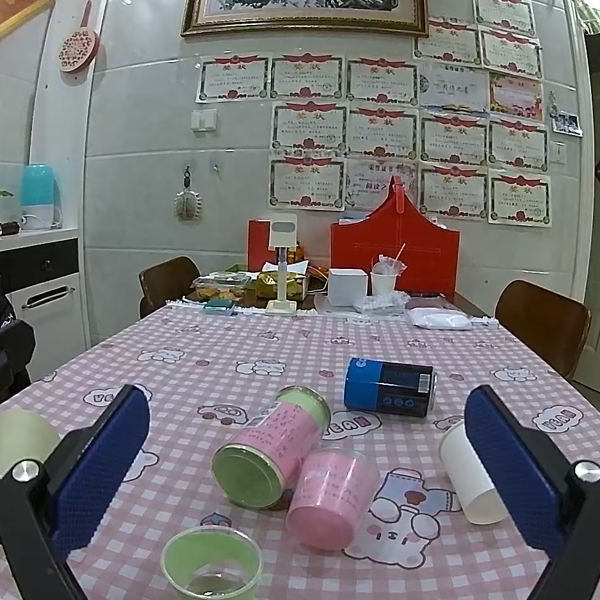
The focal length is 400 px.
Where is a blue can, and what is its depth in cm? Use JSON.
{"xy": [390, 385], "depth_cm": 45.9}
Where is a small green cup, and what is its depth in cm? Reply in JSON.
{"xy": [211, 572], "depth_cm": 22.3}
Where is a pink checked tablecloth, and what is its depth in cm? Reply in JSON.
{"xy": [371, 597], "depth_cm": 20.6}
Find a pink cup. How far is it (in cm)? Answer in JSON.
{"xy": [330, 497], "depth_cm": 25.3}
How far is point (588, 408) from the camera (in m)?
0.447
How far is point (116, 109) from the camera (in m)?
1.419
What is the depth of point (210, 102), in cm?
138.4
